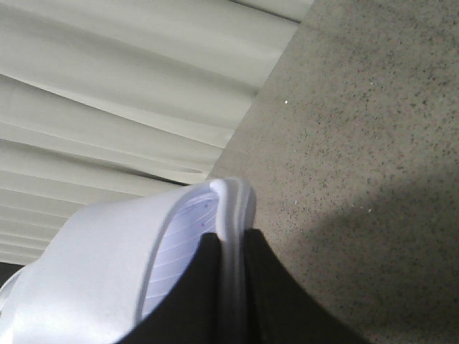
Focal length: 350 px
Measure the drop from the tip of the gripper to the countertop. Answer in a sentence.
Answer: The tool tip's height over the countertop is 14.9 cm.
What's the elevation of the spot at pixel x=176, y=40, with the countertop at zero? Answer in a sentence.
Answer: The spot at pixel x=176, y=40 is 17.7 cm above the countertop.
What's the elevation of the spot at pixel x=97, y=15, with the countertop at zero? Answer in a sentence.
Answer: Relative to the countertop, the height of the spot at pixel x=97, y=15 is 31.0 cm.
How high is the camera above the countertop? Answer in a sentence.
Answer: The camera is 18.7 cm above the countertop.
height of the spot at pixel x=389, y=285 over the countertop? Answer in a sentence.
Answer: The spot at pixel x=389, y=285 is 0.0 cm above the countertop.
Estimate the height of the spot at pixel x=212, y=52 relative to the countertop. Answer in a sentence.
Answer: Relative to the countertop, the height of the spot at pixel x=212, y=52 is 11.1 cm.
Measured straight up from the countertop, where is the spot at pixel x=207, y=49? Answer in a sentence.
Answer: Relative to the countertop, the height of the spot at pixel x=207, y=49 is 12.2 cm.
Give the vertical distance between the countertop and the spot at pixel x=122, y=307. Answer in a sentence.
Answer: The spot at pixel x=122, y=307 is 17.8 cm above the countertop.
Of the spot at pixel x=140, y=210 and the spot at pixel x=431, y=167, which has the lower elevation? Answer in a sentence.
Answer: Of the spot at pixel x=140, y=210 and the spot at pixel x=431, y=167, the spot at pixel x=431, y=167 is lower.
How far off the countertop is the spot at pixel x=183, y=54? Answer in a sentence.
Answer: The spot at pixel x=183, y=54 is 15.7 cm above the countertop.
